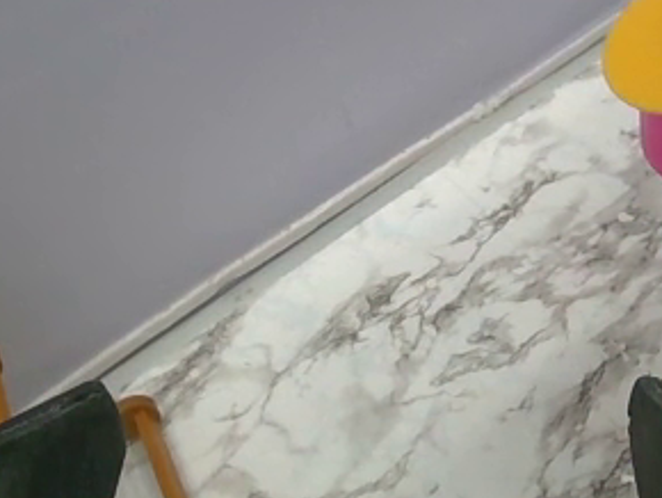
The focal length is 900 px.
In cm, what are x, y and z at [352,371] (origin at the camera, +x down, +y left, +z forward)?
(9.1, -1.7, 66.7)

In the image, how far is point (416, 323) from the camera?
672 mm

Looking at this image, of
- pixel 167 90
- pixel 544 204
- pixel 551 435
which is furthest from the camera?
pixel 544 204

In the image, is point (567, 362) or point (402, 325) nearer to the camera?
point (567, 362)

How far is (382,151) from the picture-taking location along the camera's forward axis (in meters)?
0.771

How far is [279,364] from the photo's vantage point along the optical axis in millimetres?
693

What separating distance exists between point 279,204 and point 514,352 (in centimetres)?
24.1

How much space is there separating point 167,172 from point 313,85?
128mm

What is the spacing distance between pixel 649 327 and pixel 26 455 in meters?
0.552

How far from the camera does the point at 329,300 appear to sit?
71.1 centimetres

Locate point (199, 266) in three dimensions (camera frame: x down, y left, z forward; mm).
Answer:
(15, 107, 755)

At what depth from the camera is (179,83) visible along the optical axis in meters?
0.642

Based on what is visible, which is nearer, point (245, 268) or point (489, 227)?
point (489, 227)

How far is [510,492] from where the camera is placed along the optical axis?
571 millimetres

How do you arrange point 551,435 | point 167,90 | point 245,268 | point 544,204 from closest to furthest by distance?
point 551,435, point 167,90, point 544,204, point 245,268

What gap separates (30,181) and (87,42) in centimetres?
10.8

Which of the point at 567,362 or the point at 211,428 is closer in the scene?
the point at 567,362

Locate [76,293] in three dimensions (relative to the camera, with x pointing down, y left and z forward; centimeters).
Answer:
(3.5, 19.5, 71.2)

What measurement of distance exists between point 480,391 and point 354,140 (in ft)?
0.800

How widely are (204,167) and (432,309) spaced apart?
8.02 inches

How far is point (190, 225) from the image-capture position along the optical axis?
725mm

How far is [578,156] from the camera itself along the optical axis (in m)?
0.708

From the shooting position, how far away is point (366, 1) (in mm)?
669
